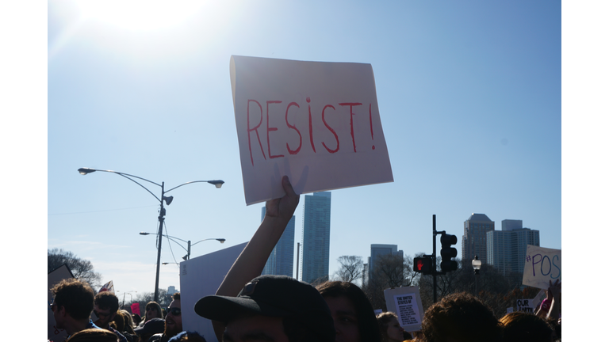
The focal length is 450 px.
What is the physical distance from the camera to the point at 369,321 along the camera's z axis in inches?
92.8

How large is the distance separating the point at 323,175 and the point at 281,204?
1.12ft

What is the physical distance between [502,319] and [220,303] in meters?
2.42

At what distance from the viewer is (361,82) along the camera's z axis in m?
2.81

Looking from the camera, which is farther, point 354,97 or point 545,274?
point 545,274

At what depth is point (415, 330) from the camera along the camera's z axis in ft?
22.0

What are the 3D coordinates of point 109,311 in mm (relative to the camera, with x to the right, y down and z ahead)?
(-2373, 1709, 5504)

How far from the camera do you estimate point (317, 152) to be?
8.46 feet

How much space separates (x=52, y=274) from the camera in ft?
21.5

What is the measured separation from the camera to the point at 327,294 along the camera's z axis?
2387 mm

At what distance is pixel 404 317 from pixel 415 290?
0.46 meters

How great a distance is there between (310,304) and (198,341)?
1600 mm

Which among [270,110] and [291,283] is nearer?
[291,283]

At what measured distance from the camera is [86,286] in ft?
14.8

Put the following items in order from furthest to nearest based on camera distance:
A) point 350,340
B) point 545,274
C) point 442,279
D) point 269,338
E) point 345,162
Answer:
point 442,279 → point 545,274 → point 345,162 → point 350,340 → point 269,338

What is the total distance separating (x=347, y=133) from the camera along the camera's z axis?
2721 millimetres

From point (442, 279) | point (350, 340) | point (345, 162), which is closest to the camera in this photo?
point (350, 340)

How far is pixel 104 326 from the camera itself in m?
5.51

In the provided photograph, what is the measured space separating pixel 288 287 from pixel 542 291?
857cm

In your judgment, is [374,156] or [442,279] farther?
[442,279]

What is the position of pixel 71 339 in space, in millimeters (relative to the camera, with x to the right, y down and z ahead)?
(-1820, 1318, 3545)

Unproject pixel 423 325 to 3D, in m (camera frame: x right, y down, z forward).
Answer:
(0.72, 0.94, 2.75)

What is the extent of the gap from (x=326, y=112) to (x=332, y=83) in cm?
19
